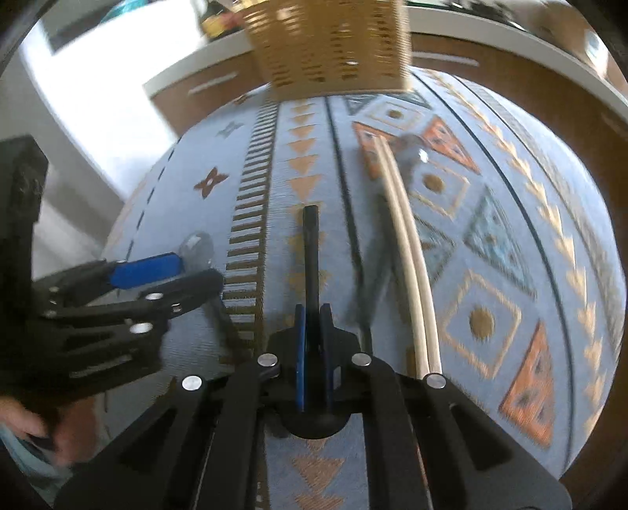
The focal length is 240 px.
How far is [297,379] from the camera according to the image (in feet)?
0.237

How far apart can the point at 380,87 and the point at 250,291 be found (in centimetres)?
26.3

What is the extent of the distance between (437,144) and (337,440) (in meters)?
0.228

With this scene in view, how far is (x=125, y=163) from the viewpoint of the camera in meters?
0.439

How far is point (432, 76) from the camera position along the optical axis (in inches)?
9.45

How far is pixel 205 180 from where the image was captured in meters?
0.227

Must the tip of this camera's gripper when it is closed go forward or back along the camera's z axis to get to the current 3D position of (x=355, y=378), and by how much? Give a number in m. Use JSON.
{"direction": "back", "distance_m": 0.055}

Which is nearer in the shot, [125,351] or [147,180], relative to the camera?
[125,351]

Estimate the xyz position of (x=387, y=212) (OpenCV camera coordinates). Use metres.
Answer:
(0.049, -0.028, 0.154)

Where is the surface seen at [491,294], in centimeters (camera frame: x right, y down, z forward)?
(10.5, 2.2, 11.1)

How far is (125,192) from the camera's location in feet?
1.513

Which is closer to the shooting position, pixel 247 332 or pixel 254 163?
pixel 247 332

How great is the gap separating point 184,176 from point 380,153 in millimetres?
219

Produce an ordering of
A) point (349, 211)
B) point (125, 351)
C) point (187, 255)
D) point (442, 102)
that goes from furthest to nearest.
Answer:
1. point (442, 102)
2. point (187, 255)
3. point (349, 211)
4. point (125, 351)

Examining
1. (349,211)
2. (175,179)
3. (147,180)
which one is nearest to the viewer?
(349,211)

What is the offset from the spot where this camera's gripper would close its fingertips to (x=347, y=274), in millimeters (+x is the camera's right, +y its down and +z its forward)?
(19, -25, 12)

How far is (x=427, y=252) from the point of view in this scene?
0.134 m

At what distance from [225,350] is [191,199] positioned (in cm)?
15.8

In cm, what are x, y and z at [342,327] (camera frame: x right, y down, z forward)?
(1.6, 4.0, 12.8)

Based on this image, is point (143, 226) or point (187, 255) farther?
point (143, 226)

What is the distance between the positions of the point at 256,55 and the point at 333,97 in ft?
0.379

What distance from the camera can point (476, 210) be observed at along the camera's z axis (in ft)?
0.450

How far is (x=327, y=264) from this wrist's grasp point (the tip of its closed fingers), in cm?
3.7

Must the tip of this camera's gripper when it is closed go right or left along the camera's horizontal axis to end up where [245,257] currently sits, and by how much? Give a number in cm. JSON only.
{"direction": "left", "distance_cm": 4.9}

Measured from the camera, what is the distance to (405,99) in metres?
0.218

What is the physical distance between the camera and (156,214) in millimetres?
227

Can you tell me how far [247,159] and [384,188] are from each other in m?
0.143
